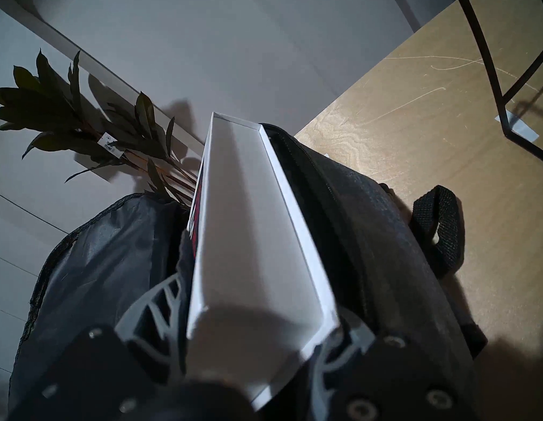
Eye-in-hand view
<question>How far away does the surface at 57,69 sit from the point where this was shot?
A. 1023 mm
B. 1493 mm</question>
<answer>A. 1023 mm</answer>
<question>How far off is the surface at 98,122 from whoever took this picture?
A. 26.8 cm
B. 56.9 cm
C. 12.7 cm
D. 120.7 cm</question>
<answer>D. 120.7 cm</answer>
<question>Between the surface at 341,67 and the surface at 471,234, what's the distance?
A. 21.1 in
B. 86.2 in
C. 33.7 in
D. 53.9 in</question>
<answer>D. 53.9 in</answer>
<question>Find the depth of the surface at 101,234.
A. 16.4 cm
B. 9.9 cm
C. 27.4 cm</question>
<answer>C. 27.4 cm</answer>
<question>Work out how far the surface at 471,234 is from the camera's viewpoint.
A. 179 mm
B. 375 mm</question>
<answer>A. 179 mm</answer>
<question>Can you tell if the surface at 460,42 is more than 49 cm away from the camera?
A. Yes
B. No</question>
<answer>B. No</answer>
